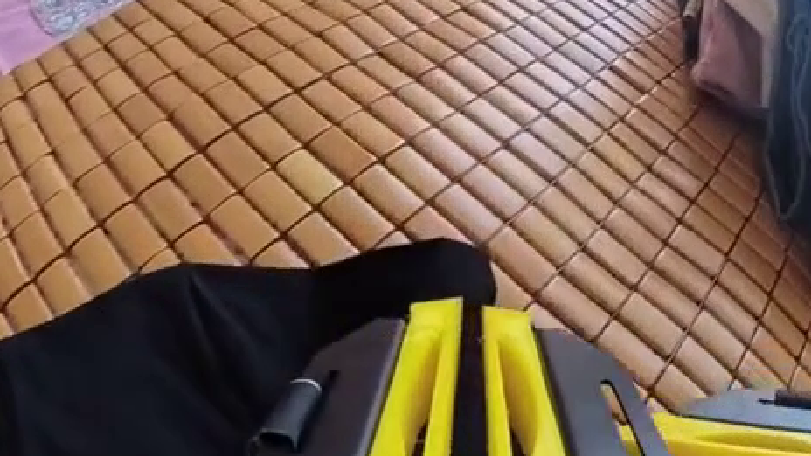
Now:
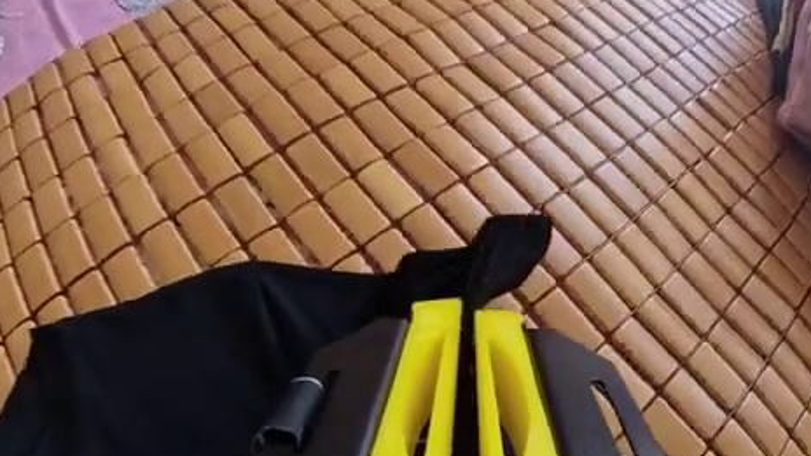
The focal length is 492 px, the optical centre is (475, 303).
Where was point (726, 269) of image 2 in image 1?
[650, 222]
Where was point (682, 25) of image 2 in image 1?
[593, 1]
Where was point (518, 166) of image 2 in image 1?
[435, 144]
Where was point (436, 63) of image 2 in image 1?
[350, 56]
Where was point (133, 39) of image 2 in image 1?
[59, 61]
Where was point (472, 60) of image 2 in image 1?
[385, 49]
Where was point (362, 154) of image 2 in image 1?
[281, 146]
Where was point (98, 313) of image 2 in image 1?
[36, 329]
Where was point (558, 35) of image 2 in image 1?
[469, 20]
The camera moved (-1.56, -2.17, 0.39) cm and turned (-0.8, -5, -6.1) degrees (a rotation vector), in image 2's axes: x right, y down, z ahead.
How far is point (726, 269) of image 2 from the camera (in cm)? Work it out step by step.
In image 1: (650, 222)
Lens distortion: too large to triangulate
Depth by eye ≈ 31.2 cm
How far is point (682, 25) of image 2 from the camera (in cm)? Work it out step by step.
In image 1: (593, 1)
Lens distortion: too large to triangulate
Depth by eye ≈ 41.7 cm
